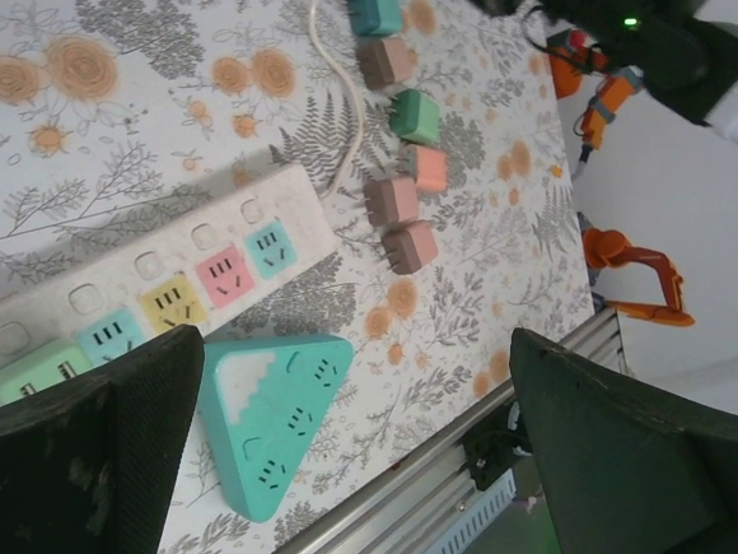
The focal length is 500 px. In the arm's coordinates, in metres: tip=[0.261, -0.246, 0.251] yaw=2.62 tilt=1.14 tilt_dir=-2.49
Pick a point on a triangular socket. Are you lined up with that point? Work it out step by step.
Triangular socket: pixel (272, 413)
Going straight down, the gripper lands at: (129, 336)
Gap right in the picture ≈ 0.091 m
Gap up in the picture ≈ -0.055 m
Picture right, in the arm's axes = (cos(yaw), sin(yaw)) = (cos(2.62), sin(2.62)) = (-0.867, 0.498)
Picture up, in the arm's axes = (-sin(yaw), cos(yaw)) = (-0.498, -0.867)
Move = gap right * picture right + gap up * picture up = 0.091 * (-0.867, 0.498) + (-0.055) * (-0.498, -0.867) = (-0.052, 0.093) m
Target = tip + move = (0.261, -0.246) + (-0.052, 0.093) = (0.209, -0.153) m
Length of the move = sqrt((-0.052)^2 + 0.093^2) = 0.107 m
Lined up (within 0.02 m)? 0.107 >= 0.02, so no
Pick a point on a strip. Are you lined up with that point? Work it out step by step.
Strip: pixel (283, 192)
Going straight down, the gripper lands at: (129, 336)
Gap right in the picture ≈ 0.095 m
Gap up in the picture ≈ 0.108 m
Picture right, in the arm's axes = (cos(yaw), sin(yaw)) = (cos(2.62), sin(2.62)) = (-0.867, 0.498)
Picture up, in the arm's axes = (-sin(yaw), cos(yaw)) = (-0.498, -0.867)
Move = gap right * picture right + gap up * picture up = 0.095 * (-0.867, 0.498) + 0.108 * (-0.498, -0.867) = (-0.136, -0.046) m
Target = tip + move = (0.261, -0.246) + (-0.136, -0.046) = (0.125, -0.292) m
Length of the move = sqrt((-0.136)^2 + (-0.046)^2) = 0.144 m
Lined up (within 0.02 m)? 0.144 >= 0.02, so no
